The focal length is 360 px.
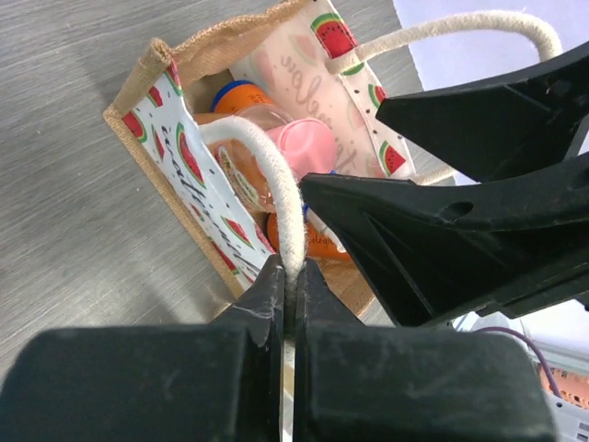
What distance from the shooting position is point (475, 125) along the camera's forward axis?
0.173m

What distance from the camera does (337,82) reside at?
0.289 m

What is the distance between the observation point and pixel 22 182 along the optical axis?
269 mm

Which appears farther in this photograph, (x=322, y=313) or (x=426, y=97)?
(x=426, y=97)

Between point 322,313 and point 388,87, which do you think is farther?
point 388,87

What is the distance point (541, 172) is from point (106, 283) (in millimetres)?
313

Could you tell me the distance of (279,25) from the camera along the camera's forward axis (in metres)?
0.264

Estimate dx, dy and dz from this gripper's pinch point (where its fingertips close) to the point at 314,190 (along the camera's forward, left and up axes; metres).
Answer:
(0.002, -0.010, 0.030)

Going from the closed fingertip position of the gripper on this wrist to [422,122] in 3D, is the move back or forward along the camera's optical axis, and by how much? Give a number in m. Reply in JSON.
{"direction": "forward", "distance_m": 0.040}

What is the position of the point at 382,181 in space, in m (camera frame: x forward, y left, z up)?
(0.133, -0.032, 0.015)

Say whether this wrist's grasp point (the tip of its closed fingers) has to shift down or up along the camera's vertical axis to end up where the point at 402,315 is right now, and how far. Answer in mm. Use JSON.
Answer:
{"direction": "down", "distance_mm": 20}

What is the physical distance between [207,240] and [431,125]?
0.773ft

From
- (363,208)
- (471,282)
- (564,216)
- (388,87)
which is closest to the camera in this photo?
(564,216)

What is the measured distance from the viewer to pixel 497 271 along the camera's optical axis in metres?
0.104

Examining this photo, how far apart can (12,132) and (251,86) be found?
189 mm

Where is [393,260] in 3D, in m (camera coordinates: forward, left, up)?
(0.135, -0.037, -0.014)

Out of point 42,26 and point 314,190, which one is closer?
point 314,190

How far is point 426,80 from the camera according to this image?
1.815ft

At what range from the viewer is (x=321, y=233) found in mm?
301

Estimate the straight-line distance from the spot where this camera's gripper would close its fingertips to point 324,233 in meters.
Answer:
0.152

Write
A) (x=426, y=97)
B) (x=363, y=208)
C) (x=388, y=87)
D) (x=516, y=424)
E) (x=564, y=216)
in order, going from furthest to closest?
(x=388, y=87) > (x=426, y=97) > (x=363, y=208) > (x=564, y=216) > (x=516, y=424)

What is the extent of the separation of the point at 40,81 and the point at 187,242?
17.2 centimetres

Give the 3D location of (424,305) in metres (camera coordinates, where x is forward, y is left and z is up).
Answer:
(0.130, -0.047, -0.030)

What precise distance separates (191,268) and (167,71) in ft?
0.663

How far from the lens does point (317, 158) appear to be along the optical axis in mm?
173

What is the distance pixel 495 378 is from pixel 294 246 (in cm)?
9.5

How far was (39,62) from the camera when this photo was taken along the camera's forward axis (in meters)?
0.273
